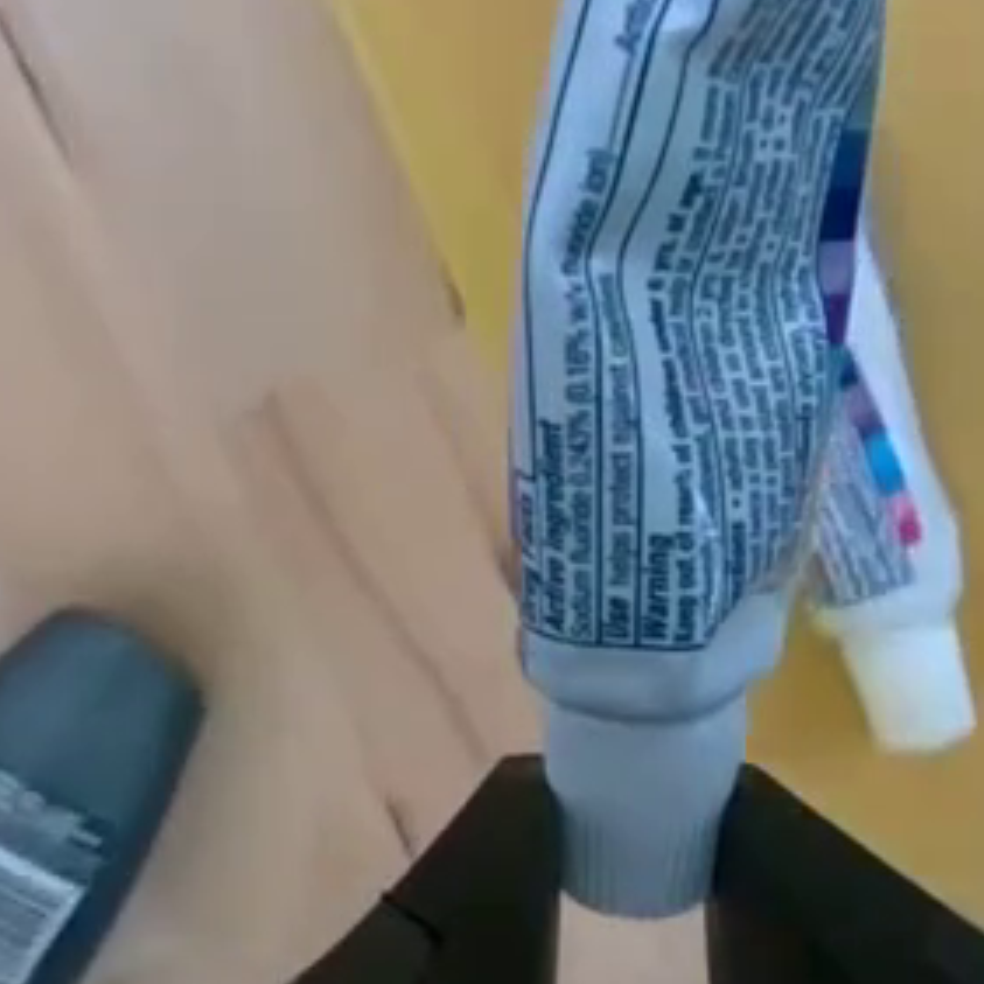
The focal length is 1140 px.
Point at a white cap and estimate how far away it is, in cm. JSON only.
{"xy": [908, 660], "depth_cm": 17.4}
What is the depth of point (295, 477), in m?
0.183
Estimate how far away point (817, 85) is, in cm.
7.1
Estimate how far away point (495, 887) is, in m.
0.077
